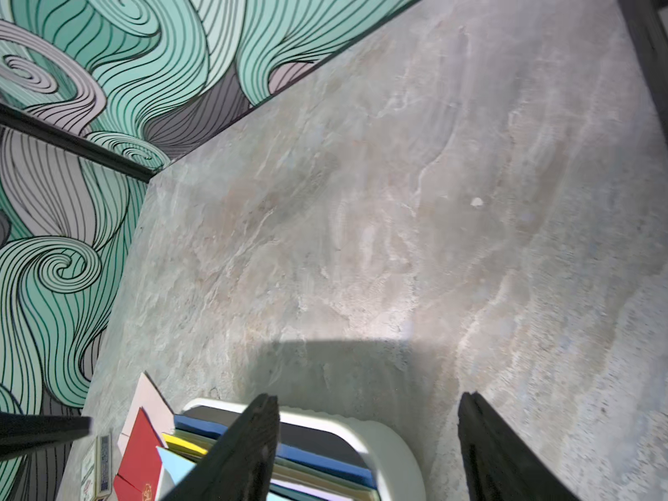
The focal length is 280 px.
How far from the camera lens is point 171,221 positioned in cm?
61.6

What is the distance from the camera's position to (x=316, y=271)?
30.1 cm

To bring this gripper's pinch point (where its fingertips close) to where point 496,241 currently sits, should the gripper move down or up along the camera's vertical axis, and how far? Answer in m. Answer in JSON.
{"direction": "up", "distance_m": 0.056}

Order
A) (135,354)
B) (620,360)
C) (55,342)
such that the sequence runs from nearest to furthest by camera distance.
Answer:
(620,360) → (135,354) → (55,342)

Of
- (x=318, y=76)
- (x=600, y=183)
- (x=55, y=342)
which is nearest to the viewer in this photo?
(x=600, y=183)

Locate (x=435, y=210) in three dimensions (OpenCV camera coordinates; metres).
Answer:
(0.087, -0.032, 0.230)

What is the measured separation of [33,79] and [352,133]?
65.6cm

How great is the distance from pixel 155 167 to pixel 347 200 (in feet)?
2.37

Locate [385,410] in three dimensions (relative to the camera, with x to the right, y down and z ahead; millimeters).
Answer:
(41, 117, 218)

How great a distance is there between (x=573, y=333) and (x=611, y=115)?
0.14m

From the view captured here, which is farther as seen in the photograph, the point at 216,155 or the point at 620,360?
the point at 216,155

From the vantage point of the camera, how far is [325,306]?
282 mm

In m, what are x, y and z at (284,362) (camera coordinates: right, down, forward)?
(-0.049, 0.107, 0.298)

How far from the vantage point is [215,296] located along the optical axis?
422mm

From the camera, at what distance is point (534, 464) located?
6.1 cm

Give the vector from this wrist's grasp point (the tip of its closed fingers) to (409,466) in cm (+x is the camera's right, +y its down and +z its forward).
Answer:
(3.8, 7.8, 8.0)

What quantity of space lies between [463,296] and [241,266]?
292mm

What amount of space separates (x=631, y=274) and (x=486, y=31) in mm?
219

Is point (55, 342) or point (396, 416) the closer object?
point (396, 416)

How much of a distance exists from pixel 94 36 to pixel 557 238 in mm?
681

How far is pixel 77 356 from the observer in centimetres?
68.8

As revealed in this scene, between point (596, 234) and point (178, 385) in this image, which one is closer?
point (596, 234)

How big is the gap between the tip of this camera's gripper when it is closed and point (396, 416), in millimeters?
140

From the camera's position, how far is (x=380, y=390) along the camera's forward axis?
0.738 feet

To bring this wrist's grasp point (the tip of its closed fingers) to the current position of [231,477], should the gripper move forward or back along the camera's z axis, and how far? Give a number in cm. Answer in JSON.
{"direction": "back", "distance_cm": 2.7}

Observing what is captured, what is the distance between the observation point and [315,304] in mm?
291

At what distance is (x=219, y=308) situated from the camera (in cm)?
40.7
